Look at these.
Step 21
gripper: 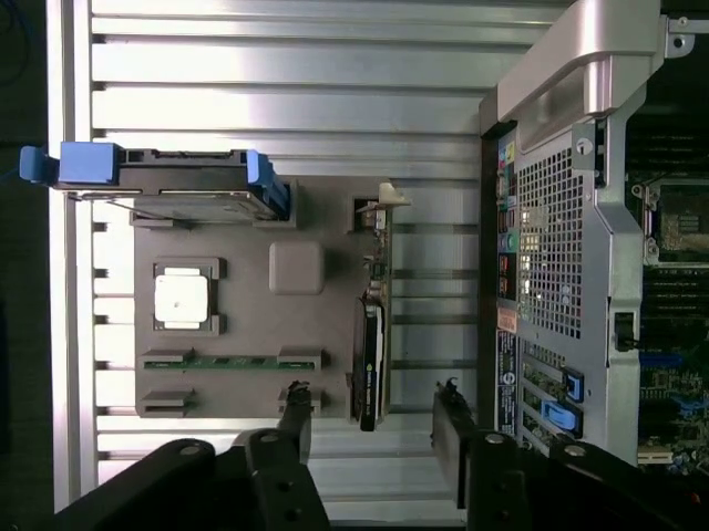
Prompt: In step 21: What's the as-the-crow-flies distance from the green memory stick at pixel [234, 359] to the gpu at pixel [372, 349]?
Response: Estimated: 13.0 centimetres.

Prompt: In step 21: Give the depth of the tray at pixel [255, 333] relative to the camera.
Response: It's roughly 37.3 centimetres from the lens.

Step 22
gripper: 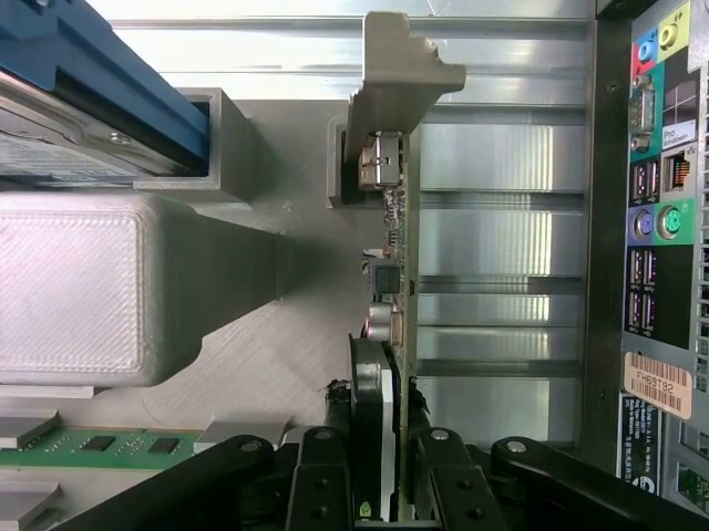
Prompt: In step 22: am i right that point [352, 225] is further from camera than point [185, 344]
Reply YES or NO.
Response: YES

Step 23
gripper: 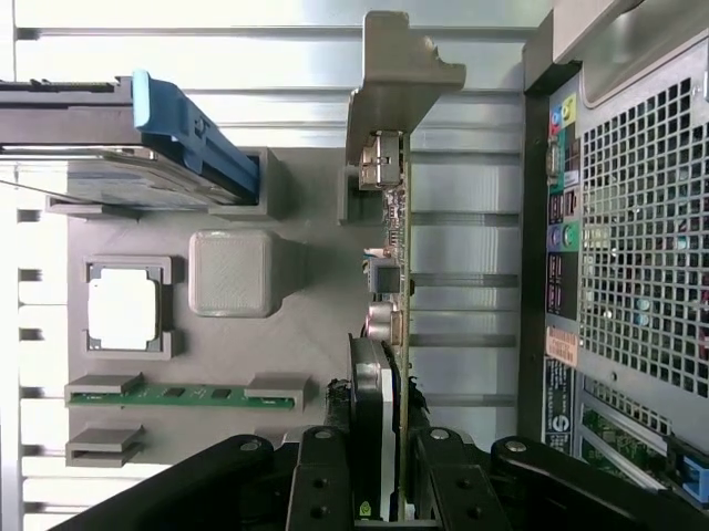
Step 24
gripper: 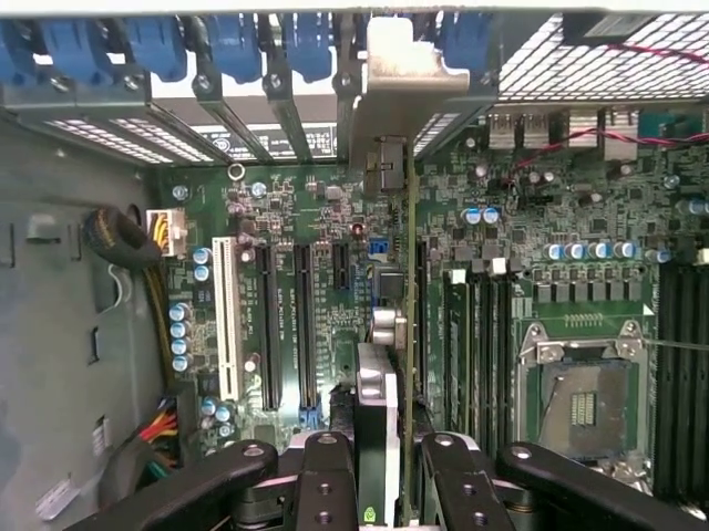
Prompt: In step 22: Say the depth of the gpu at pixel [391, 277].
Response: It's 14.0 centimetres away.

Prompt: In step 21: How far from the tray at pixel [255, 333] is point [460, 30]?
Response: Best guess: 31.7 centimetres.

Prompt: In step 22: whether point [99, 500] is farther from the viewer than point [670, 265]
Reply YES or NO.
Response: YES

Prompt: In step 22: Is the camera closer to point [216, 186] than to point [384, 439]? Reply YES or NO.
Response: NO

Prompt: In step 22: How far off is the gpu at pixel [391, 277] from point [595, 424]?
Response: Roughly 12.6 centimetres.

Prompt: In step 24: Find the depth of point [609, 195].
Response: Estimated at 24.1 centimetres.

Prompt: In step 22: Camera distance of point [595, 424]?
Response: It's 19.1 centimetres away.

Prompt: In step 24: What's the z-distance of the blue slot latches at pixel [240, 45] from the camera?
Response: 11.1 centimetres, roughly.

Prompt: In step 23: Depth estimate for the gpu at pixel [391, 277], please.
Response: The gpu at pixel [391, 277] sits about 14.3 centimetres away.

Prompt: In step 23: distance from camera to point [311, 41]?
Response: It's about 28.3 centimetres away.

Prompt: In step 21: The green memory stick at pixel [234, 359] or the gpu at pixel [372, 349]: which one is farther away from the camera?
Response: The farther one is the green memory stick.

